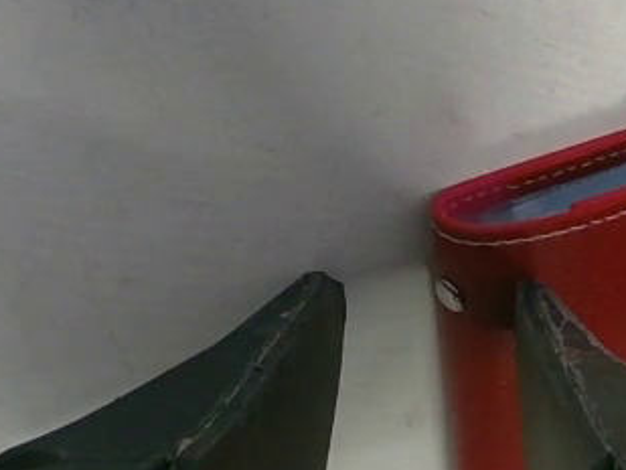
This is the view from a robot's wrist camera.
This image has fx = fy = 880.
1. what depth is the spot at pixel column 586, row 353 at
Roughly is fine.
About 103 mm from the camera.
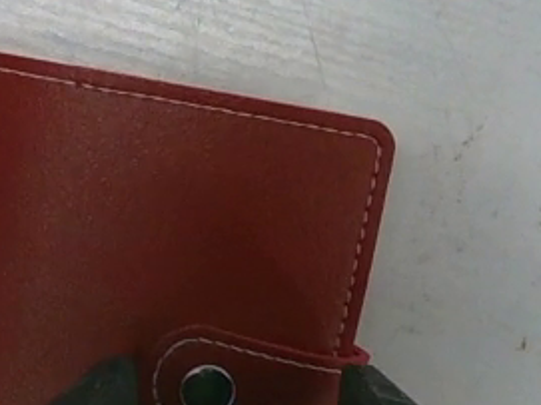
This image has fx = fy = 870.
2. what depth is the spot at pixel column 458, row 64 at
Roughly is fine.
About 174 mm from the camera.
